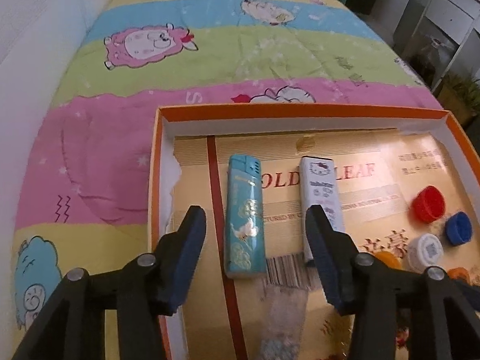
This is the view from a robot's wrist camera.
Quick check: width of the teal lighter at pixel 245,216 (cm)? 2.2 cm
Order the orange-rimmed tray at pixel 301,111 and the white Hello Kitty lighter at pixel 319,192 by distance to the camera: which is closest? the white Hello Kitty lighter
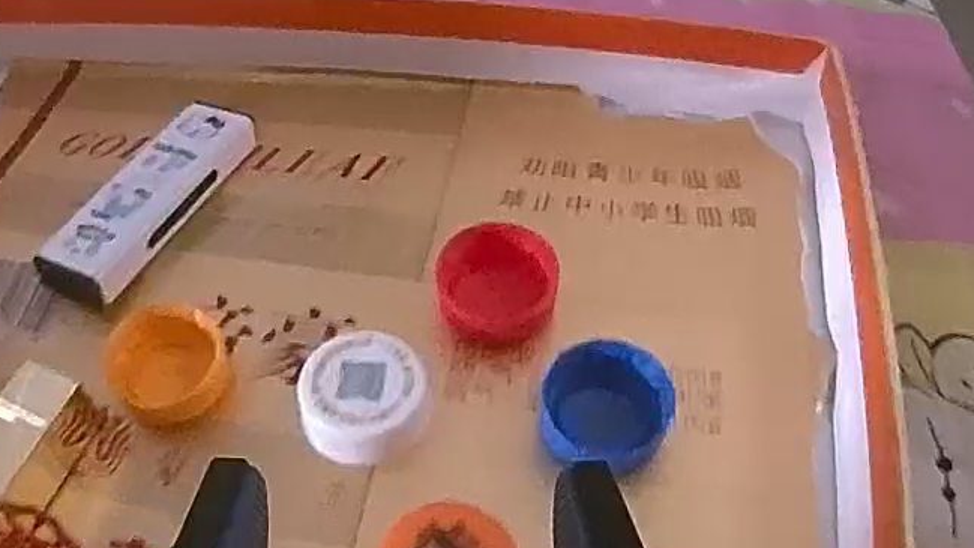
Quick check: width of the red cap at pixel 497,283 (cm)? 3.1 cm
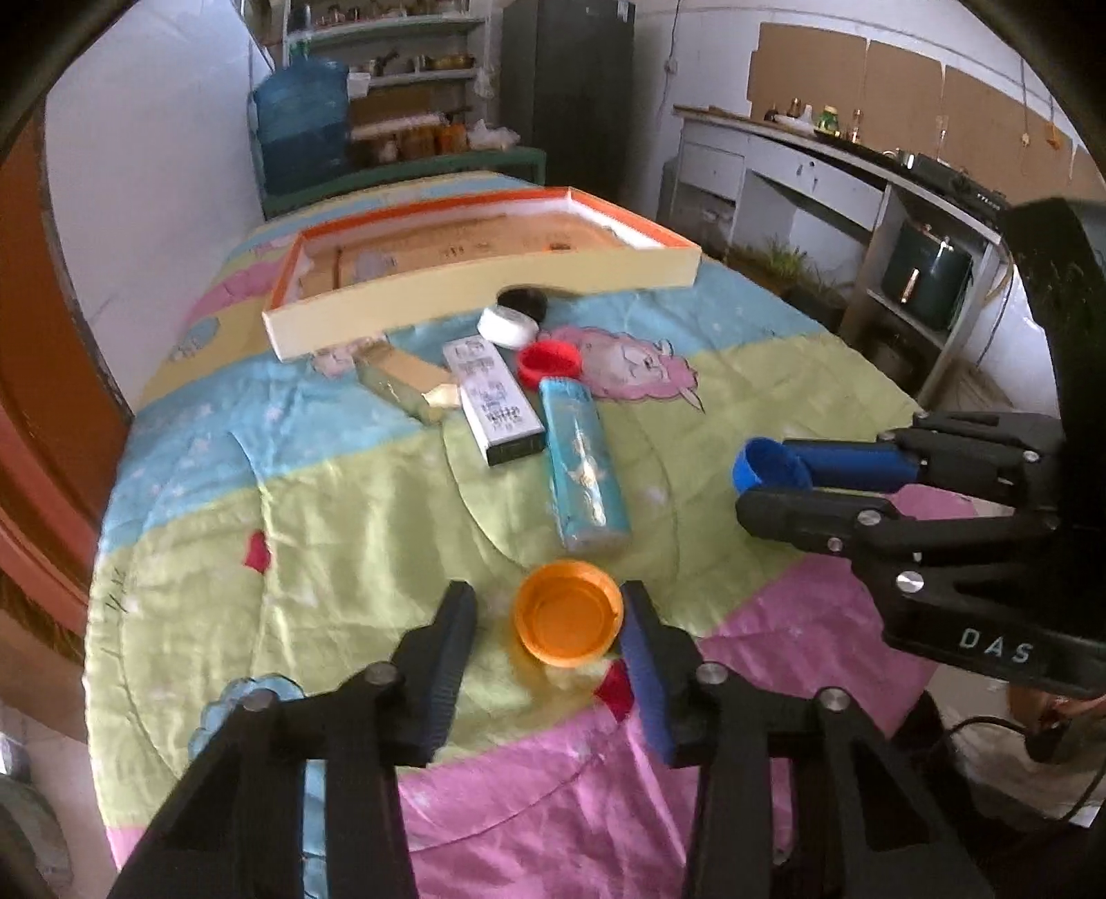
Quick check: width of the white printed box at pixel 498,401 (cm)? 2.6 cm
